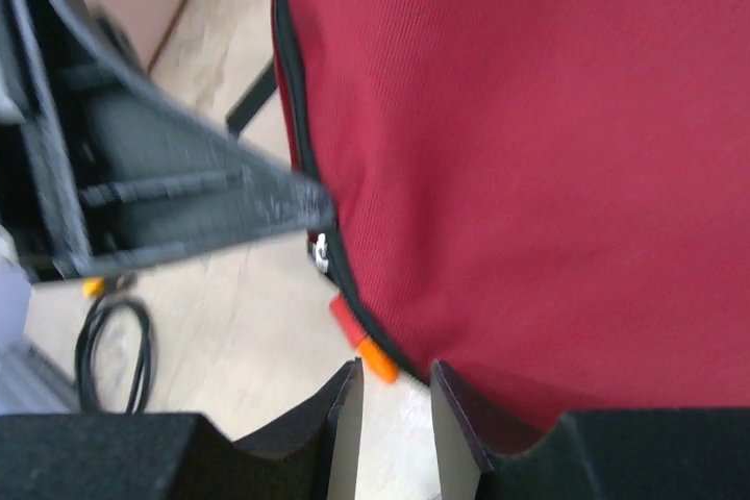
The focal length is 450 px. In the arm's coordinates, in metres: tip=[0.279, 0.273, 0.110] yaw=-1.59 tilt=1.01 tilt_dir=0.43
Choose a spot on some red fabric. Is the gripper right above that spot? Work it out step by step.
Red fabric: at (579, 188)
Going straight down, the gripper lands at: (511, 348)
Offset right in the image ≈ 0.051 m
Offset up in the image ≈ 0.062 m
Image right, in the arm's axes = (cos(yaw), sin(yaw)) = (cos(-1.59), sin(-1.59)) = (-0.019, -1.000)
Image up, in the arm's axes = (-sin(yaw), cos(yaw)) = (1.000, -0.019)
Move = offset right · image right + offset up · image up = 0.051 · (-0.019, -1.000) + 0.062 · (1.000, -0.019) = (0.061, -0.052) m
Goal = tip + move = (0.279, 0.273) + (0.061, -0.052) = (0.340, 0.221) m
Distance to move = √(0.061² + (-0.052)²) = 0.080 m
Lined up (within 0.02 m)? 0.080 ≥ 0.02, so no
